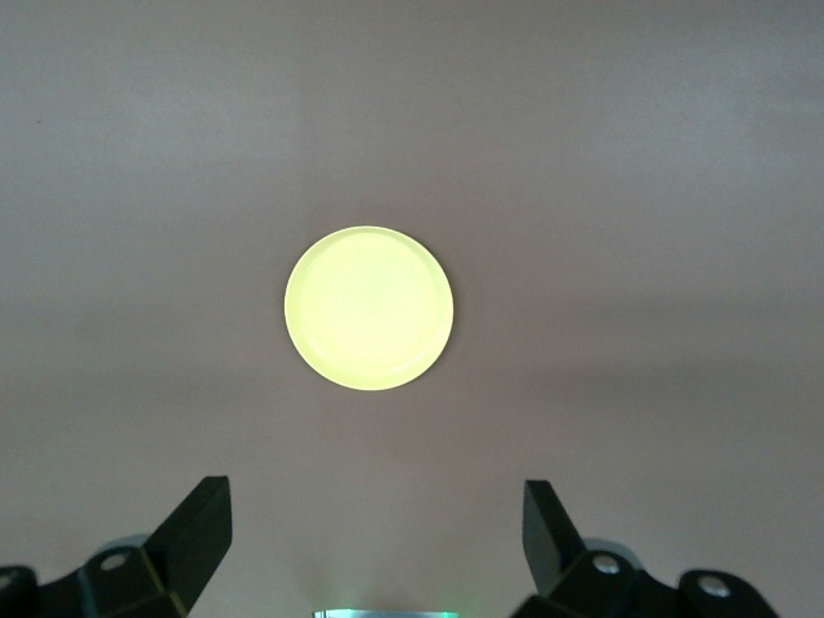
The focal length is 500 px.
- How far in front of the tool tip does the yellow plate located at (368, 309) sit along the gripper's pointing direction, ignoring sideways offset? No need to be exact.
- 40cm
- Side of the yellow plate with respect to the end effector: left or right?
- left
- In the image, to point at the yellow plate, up or down for the end effector?
- up
